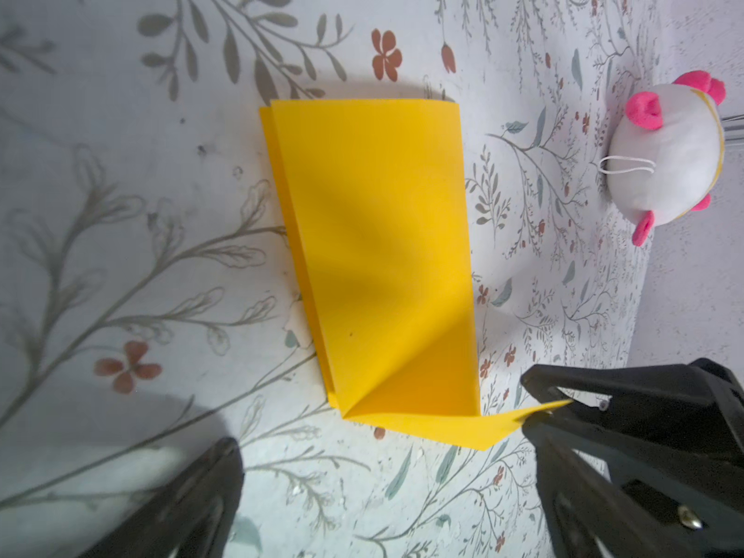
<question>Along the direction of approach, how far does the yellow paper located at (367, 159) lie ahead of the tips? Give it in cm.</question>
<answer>~5.3 cm</answer>
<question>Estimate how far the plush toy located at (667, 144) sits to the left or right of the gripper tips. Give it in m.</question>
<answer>0.241 m to the right</answer>
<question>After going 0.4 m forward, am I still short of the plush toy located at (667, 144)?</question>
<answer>no</answer>
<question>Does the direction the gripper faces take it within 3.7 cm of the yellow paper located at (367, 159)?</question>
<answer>no</answer>
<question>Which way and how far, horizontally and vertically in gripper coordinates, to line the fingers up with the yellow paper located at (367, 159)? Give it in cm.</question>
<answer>0.7 cm to the left, then 7.3 cm up</answer>
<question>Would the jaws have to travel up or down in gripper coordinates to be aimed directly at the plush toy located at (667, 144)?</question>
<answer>up</answer>
